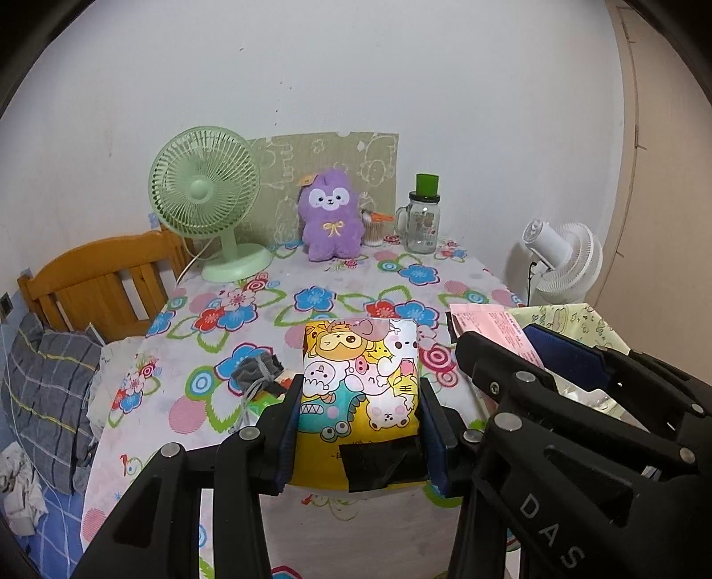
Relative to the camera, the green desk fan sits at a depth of 37.6 cm.
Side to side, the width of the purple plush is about 12.8 cm.
